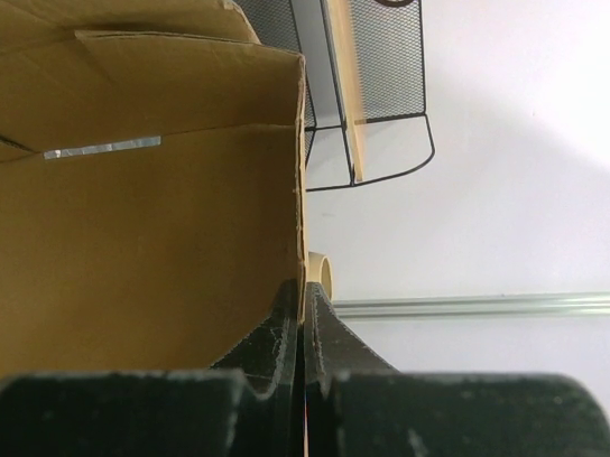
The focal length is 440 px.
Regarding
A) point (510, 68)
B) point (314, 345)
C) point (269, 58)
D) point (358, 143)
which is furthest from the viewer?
point (510, 68)

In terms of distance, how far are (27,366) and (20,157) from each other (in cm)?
8.2

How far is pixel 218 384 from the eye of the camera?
33 millimetres

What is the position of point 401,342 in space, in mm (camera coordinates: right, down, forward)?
(170, 200, 768)

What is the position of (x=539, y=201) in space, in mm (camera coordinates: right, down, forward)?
(359, -42, 664)

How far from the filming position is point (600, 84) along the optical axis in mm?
555

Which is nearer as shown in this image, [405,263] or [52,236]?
[52,236]

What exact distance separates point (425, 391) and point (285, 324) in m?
0.071

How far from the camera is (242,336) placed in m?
0.161

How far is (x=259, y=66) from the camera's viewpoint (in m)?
0.154

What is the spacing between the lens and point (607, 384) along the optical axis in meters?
0.641

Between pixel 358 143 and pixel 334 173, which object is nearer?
pixel 358 143

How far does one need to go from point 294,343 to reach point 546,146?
2.104 ft

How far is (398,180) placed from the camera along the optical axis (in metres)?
0.682

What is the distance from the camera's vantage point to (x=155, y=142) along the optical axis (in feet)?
0.557

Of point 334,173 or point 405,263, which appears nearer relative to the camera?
point 334,173

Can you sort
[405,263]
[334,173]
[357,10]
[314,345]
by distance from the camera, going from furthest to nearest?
[405,263] > [334,173] > [357,10] > [314,345]

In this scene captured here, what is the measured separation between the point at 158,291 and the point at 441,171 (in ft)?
1.879

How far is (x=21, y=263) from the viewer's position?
169 mm

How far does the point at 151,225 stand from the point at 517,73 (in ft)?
1.828

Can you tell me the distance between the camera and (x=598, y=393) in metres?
0.636

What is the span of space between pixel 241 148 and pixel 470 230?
0.621m

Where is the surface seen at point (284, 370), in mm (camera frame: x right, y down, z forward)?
(-4, 25, 76)
